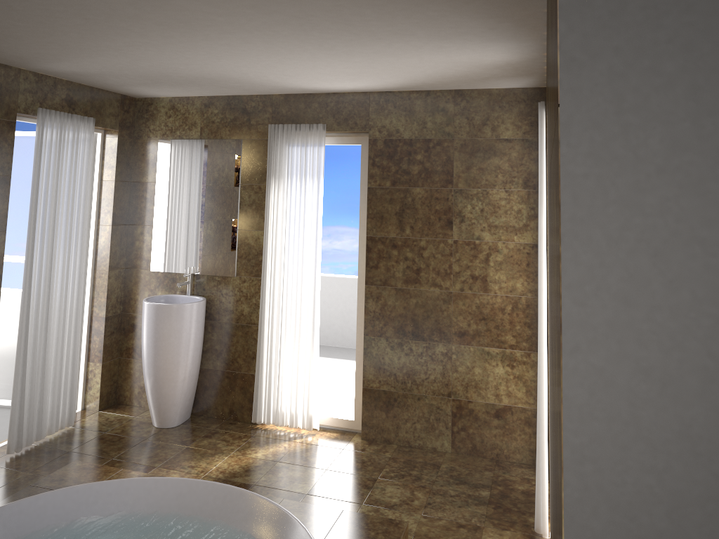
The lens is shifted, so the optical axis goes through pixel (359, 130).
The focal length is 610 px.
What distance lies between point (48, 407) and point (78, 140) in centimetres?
187

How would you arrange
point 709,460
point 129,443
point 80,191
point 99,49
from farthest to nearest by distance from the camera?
point 80,191 > point 129,443 > point 99,49 > point 709,460

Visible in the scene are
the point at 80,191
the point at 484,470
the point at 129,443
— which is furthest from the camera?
the point at 80,191

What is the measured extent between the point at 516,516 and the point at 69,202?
351 cm

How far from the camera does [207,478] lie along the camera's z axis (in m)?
3.64

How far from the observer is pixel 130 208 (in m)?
5.07

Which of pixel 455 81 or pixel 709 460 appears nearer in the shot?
pixel 709 460

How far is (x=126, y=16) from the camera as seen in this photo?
277cm

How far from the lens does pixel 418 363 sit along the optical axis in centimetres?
424

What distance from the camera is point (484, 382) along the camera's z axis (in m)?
4.10

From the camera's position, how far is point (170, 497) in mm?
3136

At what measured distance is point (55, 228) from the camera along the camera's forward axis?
4.26m

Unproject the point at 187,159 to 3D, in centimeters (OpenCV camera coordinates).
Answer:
(-141, 24, 495)

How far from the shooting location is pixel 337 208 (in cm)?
1941

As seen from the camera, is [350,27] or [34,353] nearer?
[350,27]

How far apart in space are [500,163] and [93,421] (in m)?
3.54

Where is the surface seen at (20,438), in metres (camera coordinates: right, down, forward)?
(-2.19, 2.00, 3.92)

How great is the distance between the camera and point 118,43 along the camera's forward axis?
329 cm

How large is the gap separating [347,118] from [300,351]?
69.1 inches

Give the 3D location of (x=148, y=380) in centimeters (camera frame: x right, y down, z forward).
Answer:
(-153, 181, 439)

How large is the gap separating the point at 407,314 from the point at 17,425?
2.64 metres

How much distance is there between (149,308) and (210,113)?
156 centimetres

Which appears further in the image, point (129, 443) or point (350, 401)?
point (350, 401)
